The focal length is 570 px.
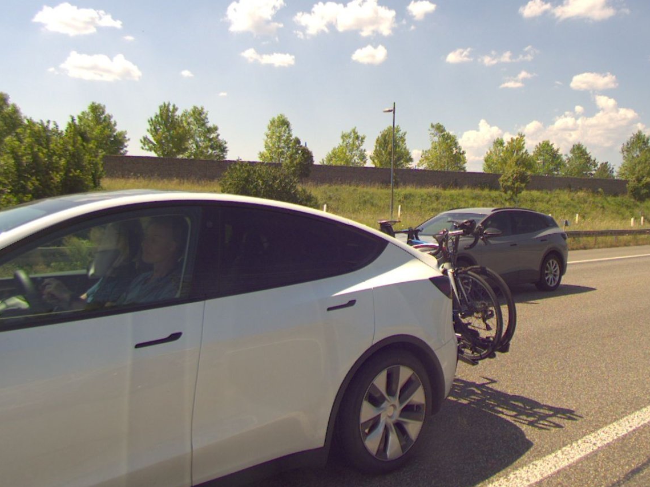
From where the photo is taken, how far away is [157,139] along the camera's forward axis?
144ft

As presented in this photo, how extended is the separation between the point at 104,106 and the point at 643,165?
59797mm

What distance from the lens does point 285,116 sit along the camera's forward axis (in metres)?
71.8

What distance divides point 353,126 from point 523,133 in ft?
80.8

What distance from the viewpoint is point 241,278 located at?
4.51m

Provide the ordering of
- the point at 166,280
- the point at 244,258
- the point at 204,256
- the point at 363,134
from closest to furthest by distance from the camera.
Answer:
the point at 204,256
the point at 244,258
the point at 166,280
the point at 363,134

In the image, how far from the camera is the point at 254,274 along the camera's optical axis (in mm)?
4616

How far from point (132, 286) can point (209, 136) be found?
65.4m

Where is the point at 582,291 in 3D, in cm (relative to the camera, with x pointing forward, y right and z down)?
(1058, 494, 88)

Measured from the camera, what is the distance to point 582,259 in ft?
58.1

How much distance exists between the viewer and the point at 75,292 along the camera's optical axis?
153 inches

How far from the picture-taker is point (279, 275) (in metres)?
4.23

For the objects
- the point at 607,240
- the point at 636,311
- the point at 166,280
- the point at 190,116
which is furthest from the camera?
the point at 190,116

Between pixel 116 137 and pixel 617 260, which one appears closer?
pixel 617 260

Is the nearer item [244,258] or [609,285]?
[244,258]

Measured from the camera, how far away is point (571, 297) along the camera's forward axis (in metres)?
9.85

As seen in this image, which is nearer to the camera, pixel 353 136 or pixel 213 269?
pixel 213 269

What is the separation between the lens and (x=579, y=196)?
2342 inches

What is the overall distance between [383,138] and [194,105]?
26.0 meters

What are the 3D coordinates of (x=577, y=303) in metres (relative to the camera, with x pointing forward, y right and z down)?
(9.20, 4.20, 0.95)

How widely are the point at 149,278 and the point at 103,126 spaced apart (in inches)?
2509

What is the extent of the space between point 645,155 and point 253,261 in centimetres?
7907

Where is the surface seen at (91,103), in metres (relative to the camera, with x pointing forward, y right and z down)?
(62.94, -25.37, -14.75)
